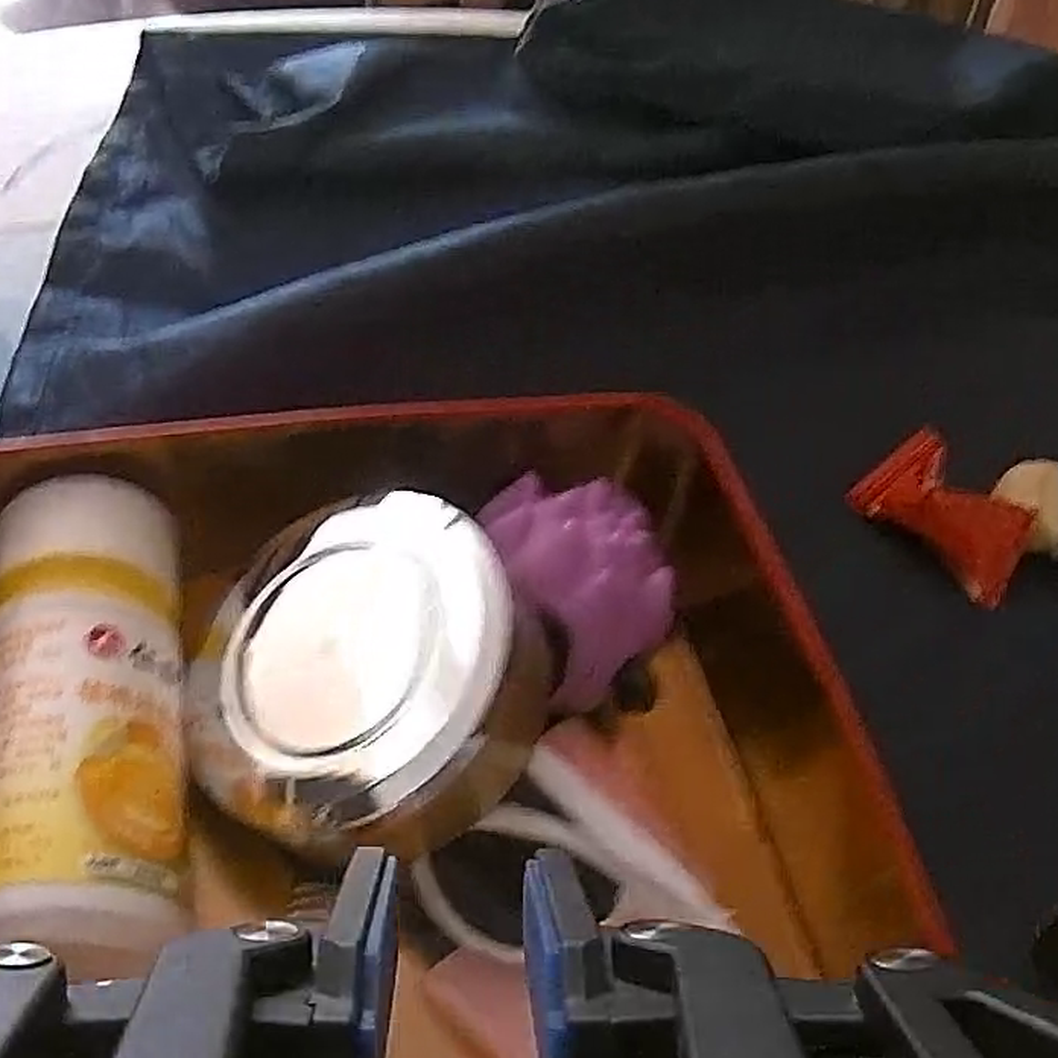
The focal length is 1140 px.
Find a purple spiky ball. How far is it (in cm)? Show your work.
Pixel: (581, 581)
Edge pixels: (555, 491), (623, 673)
Span in the image = sqrt((623 - 555)**2 + (673 - 491)**2) = 194 px
Physical span ~ 4.4 cm
Depth = focal length * physical span / span in the image = 1140 * 4.4 / 194 = 25.9 cm
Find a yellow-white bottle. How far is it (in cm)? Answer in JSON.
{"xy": [79, 718], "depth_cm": 20.6}
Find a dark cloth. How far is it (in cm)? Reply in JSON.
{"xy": [779, 277], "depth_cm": 38.2}
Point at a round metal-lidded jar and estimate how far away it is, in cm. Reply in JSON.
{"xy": [368, 657], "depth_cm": 22.5}
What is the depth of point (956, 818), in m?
0.28
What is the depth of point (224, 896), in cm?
23.3
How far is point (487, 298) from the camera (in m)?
0.34
